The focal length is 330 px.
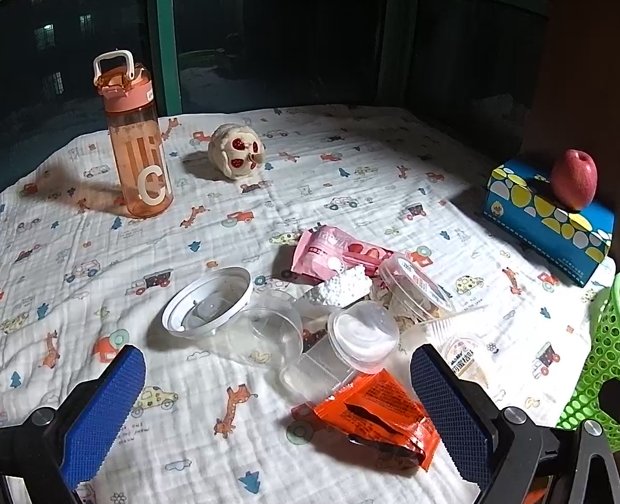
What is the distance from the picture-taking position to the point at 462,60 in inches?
26.05

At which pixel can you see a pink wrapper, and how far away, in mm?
(332, 253), 366 mm

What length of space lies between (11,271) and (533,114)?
0.91 m

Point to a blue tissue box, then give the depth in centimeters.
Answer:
(548,221), 38.5 centimeters

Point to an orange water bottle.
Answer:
[137, 144]

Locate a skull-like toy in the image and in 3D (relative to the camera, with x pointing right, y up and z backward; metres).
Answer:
(233, 152), at (-0.113, 0.151, -0.470)

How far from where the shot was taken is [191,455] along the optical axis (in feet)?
0.68

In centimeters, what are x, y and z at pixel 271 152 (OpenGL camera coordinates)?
(-7.0, 18.6, -59.3)

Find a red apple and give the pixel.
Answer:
(574, 178)

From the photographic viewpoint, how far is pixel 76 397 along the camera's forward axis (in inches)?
2.67

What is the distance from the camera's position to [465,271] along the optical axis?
38.9 cm

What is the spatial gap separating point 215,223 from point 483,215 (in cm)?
42.0

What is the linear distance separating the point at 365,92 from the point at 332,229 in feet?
2.09

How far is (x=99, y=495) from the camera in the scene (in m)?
0.16

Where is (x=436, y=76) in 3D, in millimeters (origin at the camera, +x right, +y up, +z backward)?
(353, 471, -751)

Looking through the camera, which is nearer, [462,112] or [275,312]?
[275,312]

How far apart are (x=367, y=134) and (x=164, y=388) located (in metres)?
0.64

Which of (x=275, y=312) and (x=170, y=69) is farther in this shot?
(x=170, y=69)

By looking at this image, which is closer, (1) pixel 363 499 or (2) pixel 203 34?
(1) pixel 363 499

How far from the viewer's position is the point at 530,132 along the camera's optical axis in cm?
49.6

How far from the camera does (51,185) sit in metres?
0.47

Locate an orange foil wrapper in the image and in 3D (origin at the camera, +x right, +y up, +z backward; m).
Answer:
(375,418), at (0.050, -0.122, -0.217)

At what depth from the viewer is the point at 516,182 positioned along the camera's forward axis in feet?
1.35
